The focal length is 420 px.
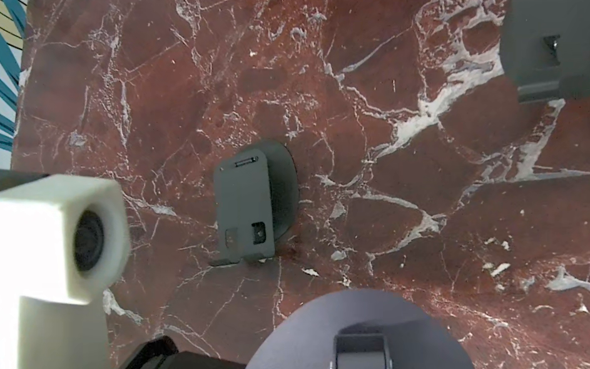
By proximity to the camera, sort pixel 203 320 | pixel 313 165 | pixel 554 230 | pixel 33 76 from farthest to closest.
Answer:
pixel 33 76
pixel 203 320
pixel 313 165
pixel 554 230

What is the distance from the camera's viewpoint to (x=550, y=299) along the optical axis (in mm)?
223

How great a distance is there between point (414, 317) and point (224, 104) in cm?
31.4

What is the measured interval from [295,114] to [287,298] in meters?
0.139

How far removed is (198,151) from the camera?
0.423 meters

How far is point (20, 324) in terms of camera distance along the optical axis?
0.433ft

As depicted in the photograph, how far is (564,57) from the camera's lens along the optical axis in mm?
211

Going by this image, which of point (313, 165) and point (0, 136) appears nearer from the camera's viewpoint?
point (313, 165)

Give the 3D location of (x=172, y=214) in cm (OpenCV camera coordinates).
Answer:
(-11.1, 3.0, 43.0)

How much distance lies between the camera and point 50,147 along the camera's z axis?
22.65 inches

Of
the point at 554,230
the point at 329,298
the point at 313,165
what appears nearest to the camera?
the point at 329,298

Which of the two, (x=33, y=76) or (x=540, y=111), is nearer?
(x=540, y=111)

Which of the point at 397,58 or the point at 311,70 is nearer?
the point at 397,58

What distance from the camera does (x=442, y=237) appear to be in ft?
0.885

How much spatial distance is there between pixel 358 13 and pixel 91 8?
0.360 metres

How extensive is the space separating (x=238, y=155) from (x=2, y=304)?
0.244 m

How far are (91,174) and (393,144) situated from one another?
35.9 centimetres

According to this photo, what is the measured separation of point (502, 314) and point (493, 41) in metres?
0.166

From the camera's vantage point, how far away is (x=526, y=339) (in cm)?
22.6

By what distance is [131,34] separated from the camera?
1.684ft

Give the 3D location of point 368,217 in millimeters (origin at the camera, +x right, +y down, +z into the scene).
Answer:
(55, 23, 306)

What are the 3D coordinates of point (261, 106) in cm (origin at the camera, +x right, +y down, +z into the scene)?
(-2.5, -6.0, 38.6)

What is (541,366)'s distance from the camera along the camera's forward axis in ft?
0.715
